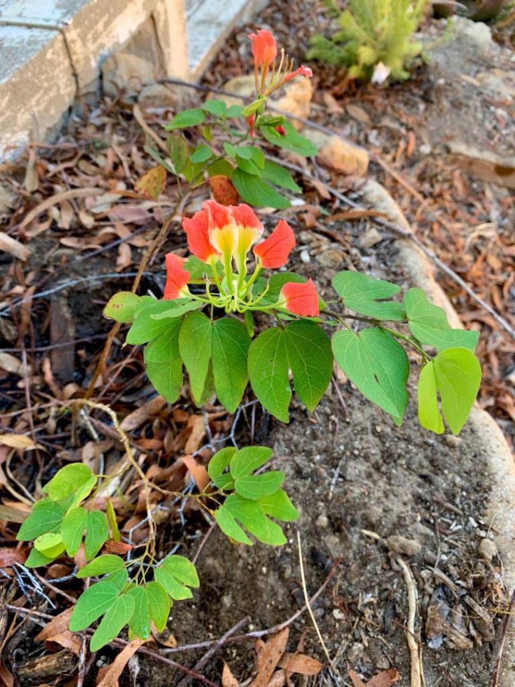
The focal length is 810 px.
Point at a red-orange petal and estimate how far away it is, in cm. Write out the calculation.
Location: (199, 236)
Endpoints: (194, 215), (206, 261)
Size in the image = √((206 - 194)² + (261 - 215)²) = 48 px
True size ≈ 3.3 cm
Depth = focal length · true size / size in the image = 810 · 3.3 / 48 = 55.7 cm
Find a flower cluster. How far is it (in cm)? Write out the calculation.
Location: (233, 252)
Endpoints: (188, 239), (316, 296)
Size in the image = √((316 - 188)² + (296 - 239)²) = 140 px
True size ≈ 9.7 cm
Depth = focal length · true size / size in the image = 810 · 9.7 / 140 = 56.1 cm
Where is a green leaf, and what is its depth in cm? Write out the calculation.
Location: (375, 367)
Endpoints: (347, 331), (405, 410)
Size in the image = √((405 - 347)² + (410 - 331)²) = 98 px
True size ≈ 7.1 cm
Depth = focal length · true size / size in the image = 810 · 7.1 / 98 = 58.7 cm
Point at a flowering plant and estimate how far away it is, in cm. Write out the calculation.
Location: (294, 332)
Endpoints: (118, 293), (478, 376)
Size in the image = √((478 - 118)² + (376 - 293)²) = 369 px
True size ≈ 27.4 cm
Depth = focal length · true size / size in the image = 810 · 27.4 / 369 = 60.1 cm
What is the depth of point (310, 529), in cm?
78.1
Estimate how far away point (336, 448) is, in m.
0.840
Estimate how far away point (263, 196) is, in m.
0.771
